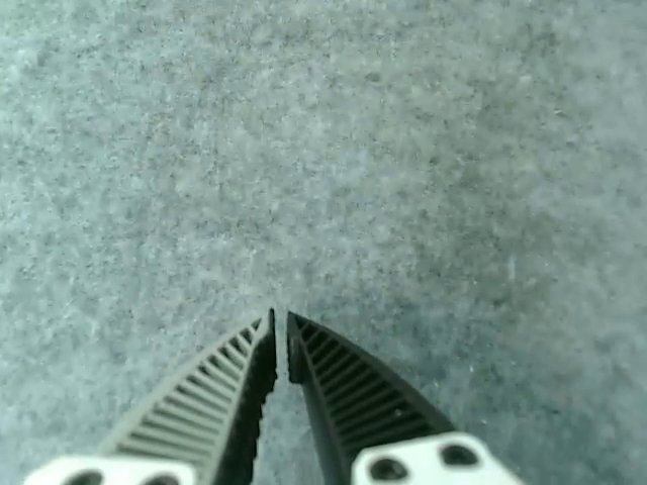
From the camera's point of view, how much farther is the spot at [540, 134] than the spot at [160, 396]? Report lengths in centimeters.
Answer:
7.7 cm
Give me the range from the camera to the spot at [532, 153]. Report lengths in centimeters.
Answer:
16.6 cm
which one is more distant the spot at [330, 430] or the spot at [493, 123]
Answer:
the spot at [493, 123]
The spot at [88, 245] is how far from the camera? Report lengths in centimeters.
Answer:
15.9 cm
The spot at [268, 316] — depth? Report lengths in centimeters.
Answer:
12.2 cm
